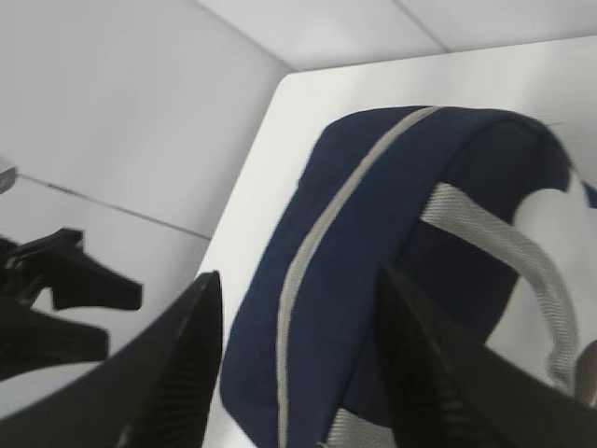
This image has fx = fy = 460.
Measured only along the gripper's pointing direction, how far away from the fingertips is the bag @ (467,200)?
Around 4.1 inches to go.
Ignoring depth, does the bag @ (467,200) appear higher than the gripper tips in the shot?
Yes.
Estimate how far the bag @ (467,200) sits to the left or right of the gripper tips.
3.4 inches to the right, more or less.
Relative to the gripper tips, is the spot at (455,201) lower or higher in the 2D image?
The spot at (455,201) is higher in the 2D image.
